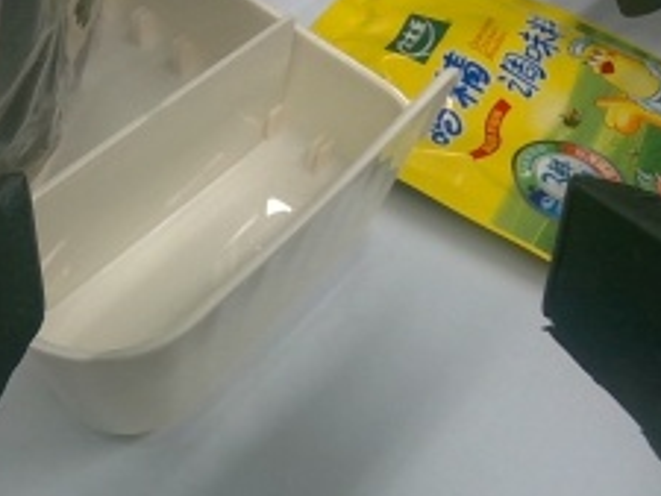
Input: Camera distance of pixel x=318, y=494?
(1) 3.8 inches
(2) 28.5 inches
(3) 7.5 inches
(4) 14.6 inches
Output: (3) 7.5 inches
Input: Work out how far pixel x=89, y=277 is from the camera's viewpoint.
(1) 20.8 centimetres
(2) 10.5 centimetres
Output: (1) 20.8 centimetres
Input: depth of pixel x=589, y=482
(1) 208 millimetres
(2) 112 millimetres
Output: (1) 208 millimetres
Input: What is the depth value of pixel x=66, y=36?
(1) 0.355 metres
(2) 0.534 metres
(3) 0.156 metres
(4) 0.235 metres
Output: (3) 0.156 metres
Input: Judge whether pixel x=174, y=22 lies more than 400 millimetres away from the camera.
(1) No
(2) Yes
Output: (1) No
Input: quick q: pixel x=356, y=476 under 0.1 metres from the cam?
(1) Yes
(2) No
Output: (2) No
